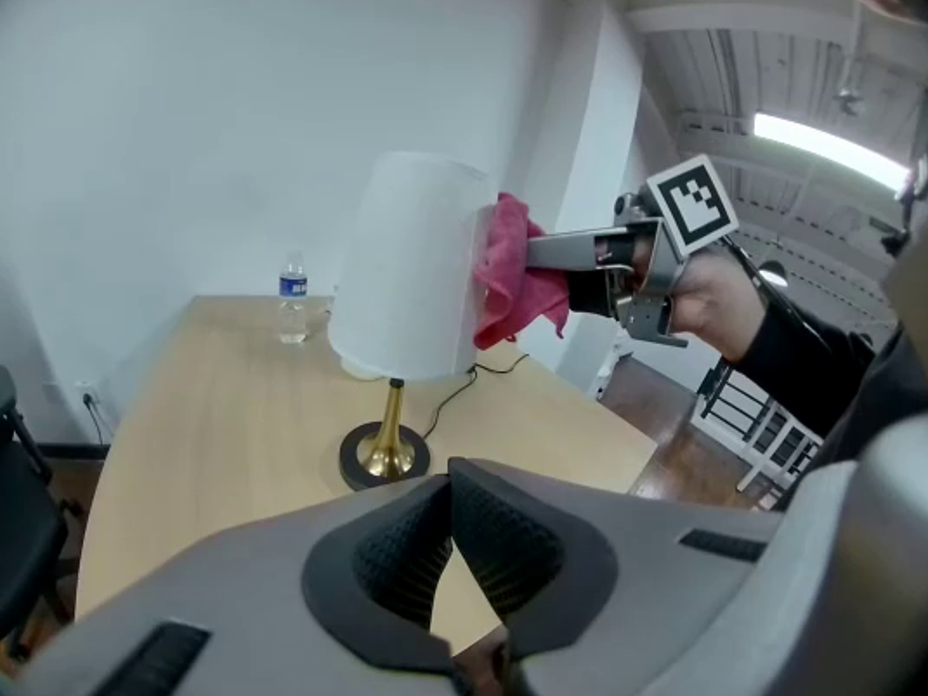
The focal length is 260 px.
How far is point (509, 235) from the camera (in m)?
0.203
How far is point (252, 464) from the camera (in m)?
0.284
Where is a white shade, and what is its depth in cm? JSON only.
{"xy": [405, 290], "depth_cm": 19.4}
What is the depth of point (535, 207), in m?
1.174
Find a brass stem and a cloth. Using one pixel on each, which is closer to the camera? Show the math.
Brass stem: at (394, 427), depth ≈ 32.4 cm
Cloth: at (512, 283), depth ≈ 21.8 cm
Compare the depths: 21.8 < 32.4
Closer to the camera: cloth
